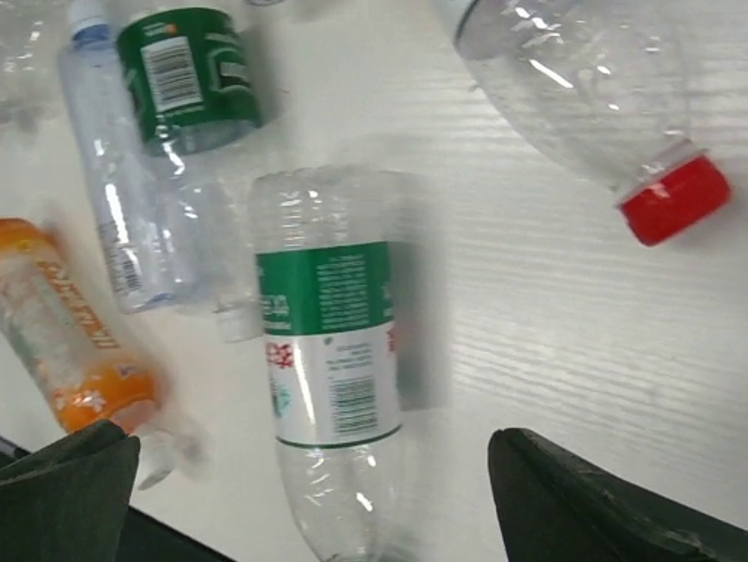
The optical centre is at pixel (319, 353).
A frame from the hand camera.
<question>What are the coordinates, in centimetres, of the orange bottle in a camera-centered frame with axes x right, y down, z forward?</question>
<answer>(-14.7, 1.2, 41.1)</answer>
